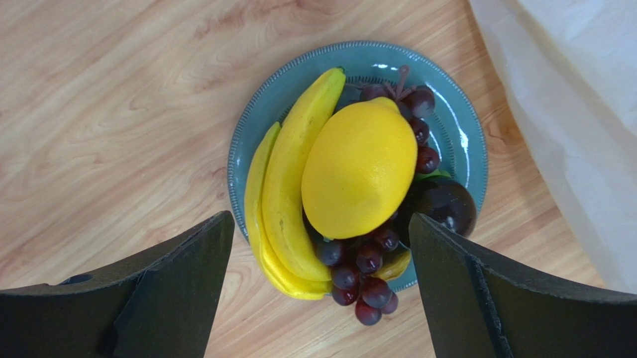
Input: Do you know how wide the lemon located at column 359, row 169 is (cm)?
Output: 6.1 centimetres.
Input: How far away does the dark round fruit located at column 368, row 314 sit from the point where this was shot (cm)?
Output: 23.4 centimetres.
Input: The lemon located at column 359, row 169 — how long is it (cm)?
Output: 8.9 centimetres.
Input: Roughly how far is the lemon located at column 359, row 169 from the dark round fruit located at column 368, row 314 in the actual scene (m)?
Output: 0.122 metres.
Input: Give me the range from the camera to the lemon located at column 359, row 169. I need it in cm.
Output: 17.1 centimetres.
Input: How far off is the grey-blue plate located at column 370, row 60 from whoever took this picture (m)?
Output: 0.257 metres.
